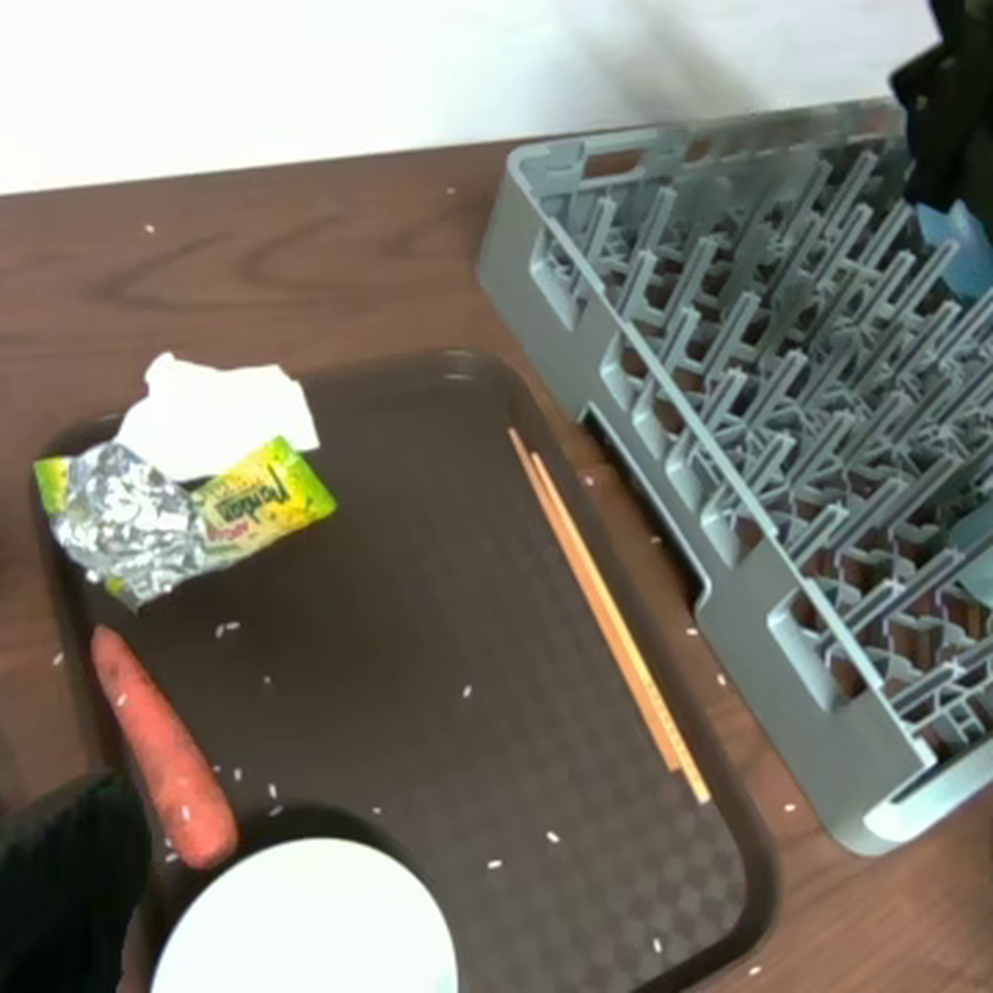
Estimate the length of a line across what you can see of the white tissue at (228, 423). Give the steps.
True size ≈ 10.3 cm
Edge pixels: (128, 413), (314, 432)
Apparent size = √((314 - 128)² + (432 - 413)²) = 187 px
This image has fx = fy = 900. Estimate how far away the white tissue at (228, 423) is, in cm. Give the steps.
Distance from the camera = focal length × true size / apparent size = 900 × 10.3 / 187 = 49.6 cm
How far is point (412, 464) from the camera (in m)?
0.56
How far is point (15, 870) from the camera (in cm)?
7.4
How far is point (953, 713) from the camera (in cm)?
54.7
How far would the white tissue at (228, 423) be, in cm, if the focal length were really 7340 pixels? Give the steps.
Distance from the camera = focal length × true size / apparent size = 7340 × 10.3 / 187 = 404.3 cm
